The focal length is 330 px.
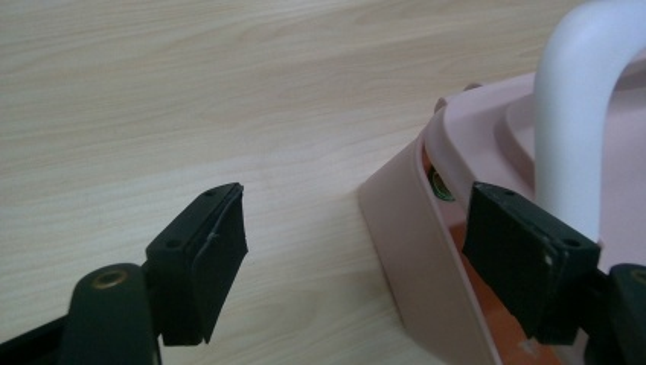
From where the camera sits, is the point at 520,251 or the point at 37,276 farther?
the point at 37,276

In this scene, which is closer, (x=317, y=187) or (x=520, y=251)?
(x=520, y=251)

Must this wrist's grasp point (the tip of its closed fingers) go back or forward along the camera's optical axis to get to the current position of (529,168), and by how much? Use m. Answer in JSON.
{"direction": "forward", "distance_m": 0.031}

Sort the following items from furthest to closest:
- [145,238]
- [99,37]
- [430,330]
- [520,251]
[99,37] > [145,238] > [430,330] > [520,251]

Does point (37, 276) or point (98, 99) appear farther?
point (98, 99)

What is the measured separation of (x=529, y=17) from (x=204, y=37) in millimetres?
349

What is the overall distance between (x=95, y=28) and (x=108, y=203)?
0.490 ft

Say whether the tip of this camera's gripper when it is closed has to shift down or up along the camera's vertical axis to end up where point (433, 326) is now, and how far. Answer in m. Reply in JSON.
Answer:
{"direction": "down", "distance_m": 0.086}

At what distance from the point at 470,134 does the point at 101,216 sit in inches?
10.16

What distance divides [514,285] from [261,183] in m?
0.220

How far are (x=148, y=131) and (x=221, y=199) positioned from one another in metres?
0.216

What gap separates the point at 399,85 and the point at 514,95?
15.3 cm

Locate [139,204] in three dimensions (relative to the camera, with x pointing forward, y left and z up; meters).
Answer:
(0.254, 0.142, -0.017)

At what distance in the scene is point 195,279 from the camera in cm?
6.8

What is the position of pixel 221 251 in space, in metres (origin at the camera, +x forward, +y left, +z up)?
(0.082, 0.025, -0.017)

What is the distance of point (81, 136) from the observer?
0.255 metres

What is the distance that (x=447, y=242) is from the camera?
0.558 feet

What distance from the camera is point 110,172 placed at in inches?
10.00

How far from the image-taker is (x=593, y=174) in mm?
117

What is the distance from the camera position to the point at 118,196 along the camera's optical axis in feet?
0.825

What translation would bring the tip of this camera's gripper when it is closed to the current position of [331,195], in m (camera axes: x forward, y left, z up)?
(0.171, 0.003, -0.003)

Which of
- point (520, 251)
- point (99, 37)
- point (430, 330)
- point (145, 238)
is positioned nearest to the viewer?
point (520, 251)

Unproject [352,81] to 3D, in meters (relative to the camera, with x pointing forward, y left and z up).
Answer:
(0.310, -0.028, 0.095)

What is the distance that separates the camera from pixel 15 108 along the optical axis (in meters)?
0.250

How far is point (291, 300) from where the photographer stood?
261 millimetres

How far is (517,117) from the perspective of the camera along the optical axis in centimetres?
16.0

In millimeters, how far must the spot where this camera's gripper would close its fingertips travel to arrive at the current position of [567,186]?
79
